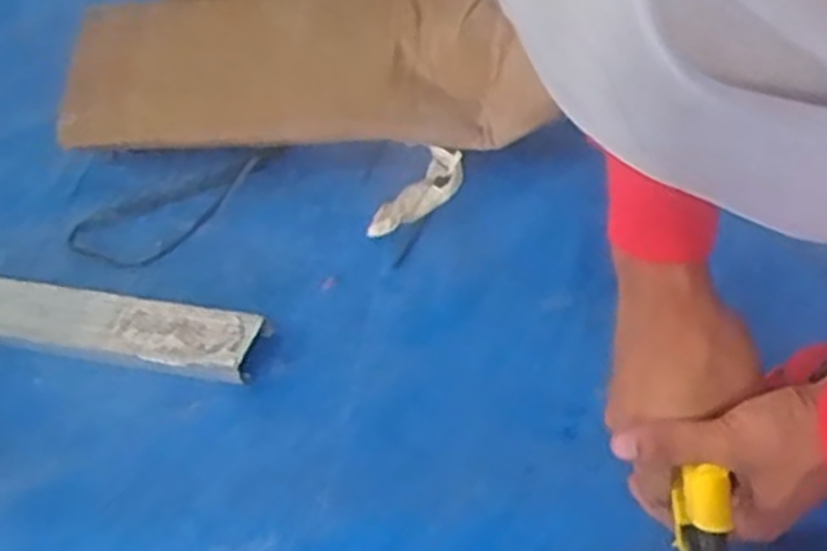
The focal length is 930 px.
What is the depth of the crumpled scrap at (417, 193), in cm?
76.3
